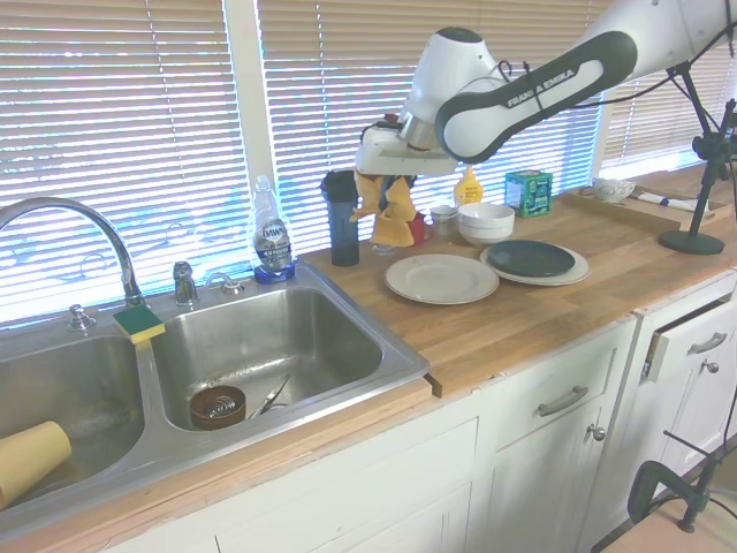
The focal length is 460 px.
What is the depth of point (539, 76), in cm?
56.7
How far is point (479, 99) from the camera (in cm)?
60.7
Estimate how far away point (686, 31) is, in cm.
51.6
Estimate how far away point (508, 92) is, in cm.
58.8
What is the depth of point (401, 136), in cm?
77.7
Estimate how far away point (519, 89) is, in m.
0.580
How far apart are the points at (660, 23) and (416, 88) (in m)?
0.325
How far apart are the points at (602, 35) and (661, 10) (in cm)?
6.2
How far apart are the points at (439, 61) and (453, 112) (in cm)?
10.2
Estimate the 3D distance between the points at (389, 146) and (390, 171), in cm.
5.4
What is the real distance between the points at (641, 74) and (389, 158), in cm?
38.5
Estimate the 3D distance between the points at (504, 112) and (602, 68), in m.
0.119
